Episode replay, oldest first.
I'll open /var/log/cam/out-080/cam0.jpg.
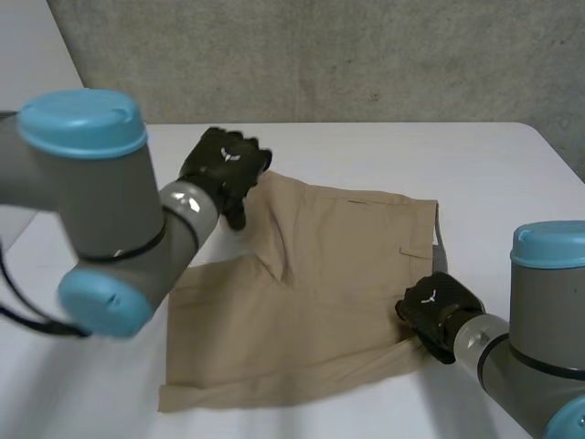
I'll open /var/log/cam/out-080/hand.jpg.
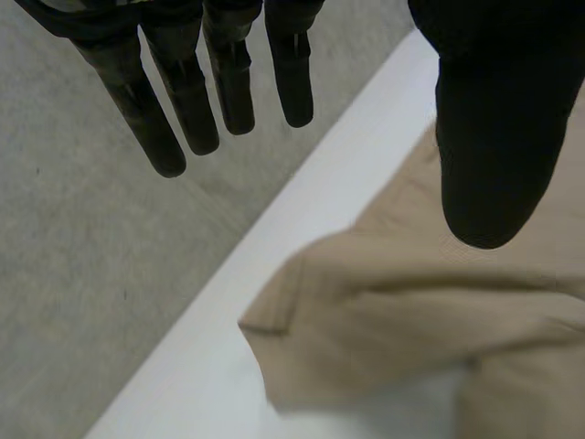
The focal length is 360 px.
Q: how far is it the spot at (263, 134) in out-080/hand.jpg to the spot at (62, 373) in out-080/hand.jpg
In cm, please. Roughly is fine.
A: About 53 centimetres, straight-line.
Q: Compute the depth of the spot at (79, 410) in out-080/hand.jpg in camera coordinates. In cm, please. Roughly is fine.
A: About 57 centimetres.
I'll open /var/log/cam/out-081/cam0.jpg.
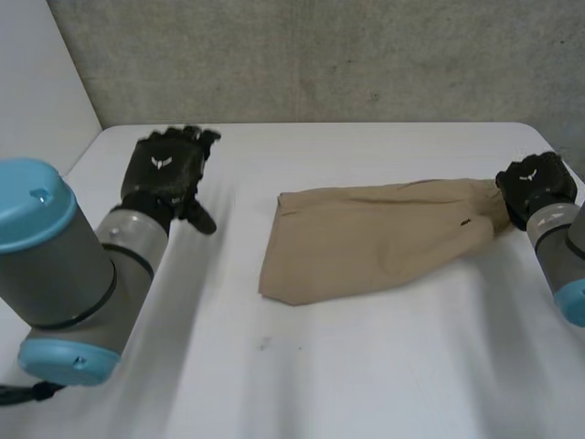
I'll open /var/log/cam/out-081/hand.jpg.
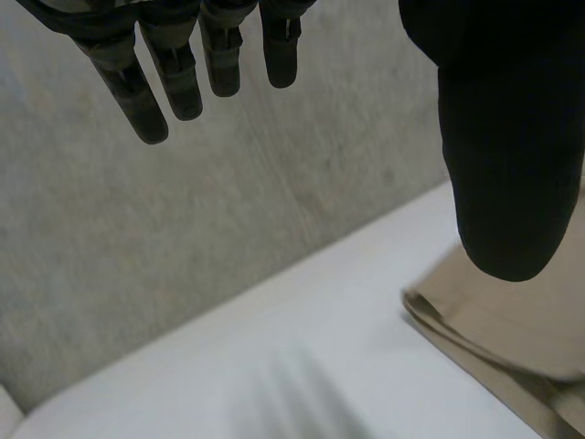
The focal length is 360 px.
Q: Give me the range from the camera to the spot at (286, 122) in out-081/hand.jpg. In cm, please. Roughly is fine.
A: Somewhere near 68 centimetres.
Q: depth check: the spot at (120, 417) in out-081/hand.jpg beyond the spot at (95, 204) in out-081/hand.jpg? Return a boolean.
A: false
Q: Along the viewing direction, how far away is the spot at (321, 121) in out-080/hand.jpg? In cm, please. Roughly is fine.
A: Close to 76 centimetres.
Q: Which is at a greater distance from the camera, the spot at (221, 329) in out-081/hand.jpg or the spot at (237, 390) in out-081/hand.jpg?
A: The spot at (221, 329) in out-081/hand.jpg is further away.
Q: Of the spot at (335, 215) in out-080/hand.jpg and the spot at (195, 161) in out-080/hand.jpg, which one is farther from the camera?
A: The spot at (195, 161) in out-080/hand.jpg is more distant.
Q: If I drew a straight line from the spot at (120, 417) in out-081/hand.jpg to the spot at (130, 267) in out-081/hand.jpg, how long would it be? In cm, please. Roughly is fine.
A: Close to 25 centimetres.
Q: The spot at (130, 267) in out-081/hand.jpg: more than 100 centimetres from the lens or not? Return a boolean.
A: false
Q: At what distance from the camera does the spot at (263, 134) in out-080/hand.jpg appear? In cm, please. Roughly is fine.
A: About 70 centimetres from the camera.
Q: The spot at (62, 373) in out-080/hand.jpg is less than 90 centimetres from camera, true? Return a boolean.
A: true
